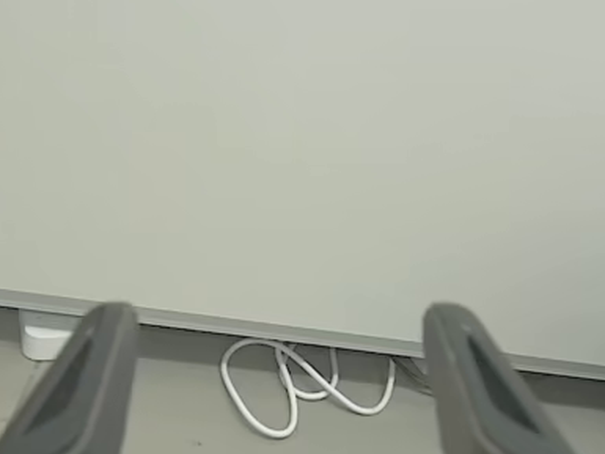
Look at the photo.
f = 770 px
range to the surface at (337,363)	90 cm.
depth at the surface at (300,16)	66 cm.
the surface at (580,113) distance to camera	71 cm.
